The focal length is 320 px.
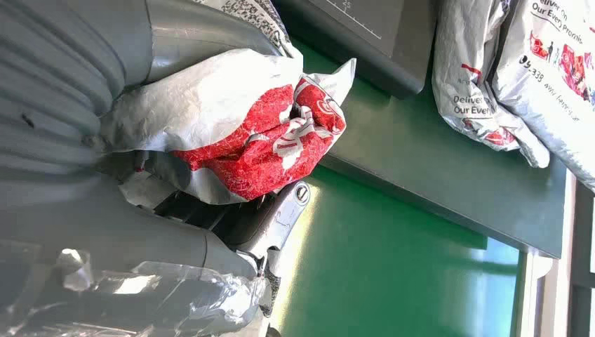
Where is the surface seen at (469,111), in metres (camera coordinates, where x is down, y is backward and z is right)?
(-0.060, -0.315, 0.173)

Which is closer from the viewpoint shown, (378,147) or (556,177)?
(378,147)

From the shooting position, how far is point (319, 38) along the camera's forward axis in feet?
0.889

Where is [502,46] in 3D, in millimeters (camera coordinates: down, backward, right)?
(-123, -305, 202)

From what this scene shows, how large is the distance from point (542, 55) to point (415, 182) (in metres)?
0.184

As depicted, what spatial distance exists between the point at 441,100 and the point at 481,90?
3.9 cm

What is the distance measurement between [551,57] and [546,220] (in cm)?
24.9

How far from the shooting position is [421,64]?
315 mm

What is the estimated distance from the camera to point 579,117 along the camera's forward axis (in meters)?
0.355

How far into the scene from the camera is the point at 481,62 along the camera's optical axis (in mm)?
299

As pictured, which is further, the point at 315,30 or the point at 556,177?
the point at 556,177

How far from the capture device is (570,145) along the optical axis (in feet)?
1.223

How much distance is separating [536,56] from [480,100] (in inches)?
3.07

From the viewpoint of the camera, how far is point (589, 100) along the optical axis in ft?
1.192

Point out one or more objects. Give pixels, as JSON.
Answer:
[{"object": "parcels", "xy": [512, 63]}]

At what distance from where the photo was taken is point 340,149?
0.290 meters

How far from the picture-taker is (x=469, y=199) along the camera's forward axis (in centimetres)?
37.3

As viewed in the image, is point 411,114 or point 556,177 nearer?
point 411,114
